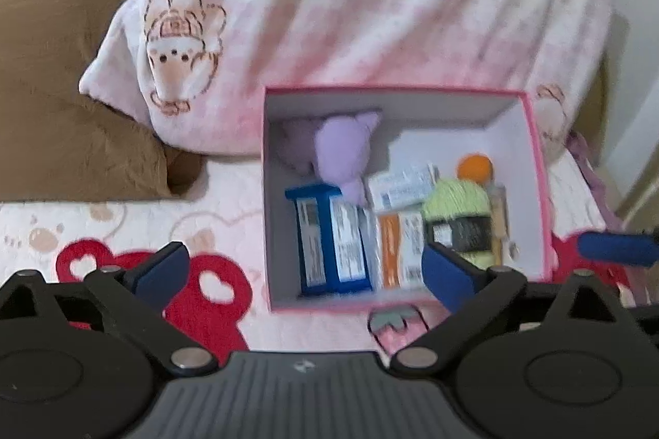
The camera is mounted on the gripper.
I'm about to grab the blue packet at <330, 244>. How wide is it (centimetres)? 7 cm.
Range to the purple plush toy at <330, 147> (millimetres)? 433 mm.
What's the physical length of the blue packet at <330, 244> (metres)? 0.12 m.
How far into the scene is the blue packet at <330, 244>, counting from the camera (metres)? 0.42 m.
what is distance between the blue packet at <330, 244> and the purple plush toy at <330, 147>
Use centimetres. 11 cm.
